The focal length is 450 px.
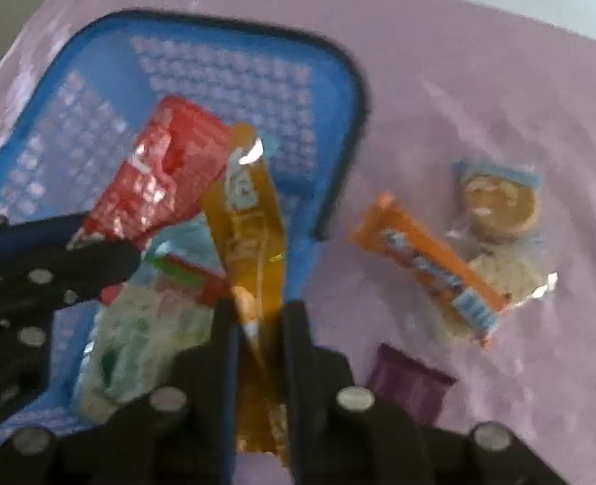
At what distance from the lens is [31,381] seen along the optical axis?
92 mm

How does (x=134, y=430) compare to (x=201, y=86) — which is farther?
(x=201, y=86)

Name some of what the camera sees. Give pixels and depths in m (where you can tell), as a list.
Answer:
- small purple packet (407, 384): 0.255 m
- clear cookie pack (502, 206)
- orange bar (432, 272): 0.243 m
- long orange-brown snack packet (250, 241): 0.115 m

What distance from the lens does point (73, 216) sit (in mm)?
157

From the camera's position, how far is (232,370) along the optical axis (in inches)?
3.53

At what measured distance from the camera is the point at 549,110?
30.0 centimetres

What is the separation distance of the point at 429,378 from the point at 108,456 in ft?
0.74

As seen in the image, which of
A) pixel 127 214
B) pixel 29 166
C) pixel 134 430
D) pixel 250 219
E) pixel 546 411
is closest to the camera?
pixel 134 430

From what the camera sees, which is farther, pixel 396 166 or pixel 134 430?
pixel 396 166

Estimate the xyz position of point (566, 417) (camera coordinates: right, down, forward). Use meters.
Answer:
(0.175, 0.117, 0.238)

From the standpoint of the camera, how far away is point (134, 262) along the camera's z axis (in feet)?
0.51

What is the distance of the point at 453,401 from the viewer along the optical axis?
0.25 meters

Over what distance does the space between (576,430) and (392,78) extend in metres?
0.29

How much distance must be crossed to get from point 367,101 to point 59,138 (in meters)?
0.18

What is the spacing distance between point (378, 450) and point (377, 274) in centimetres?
21.9

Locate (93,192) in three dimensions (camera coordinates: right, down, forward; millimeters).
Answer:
(-135, -31, 275)

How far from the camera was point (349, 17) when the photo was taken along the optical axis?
0.35 metres

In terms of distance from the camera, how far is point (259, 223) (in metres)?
0.12
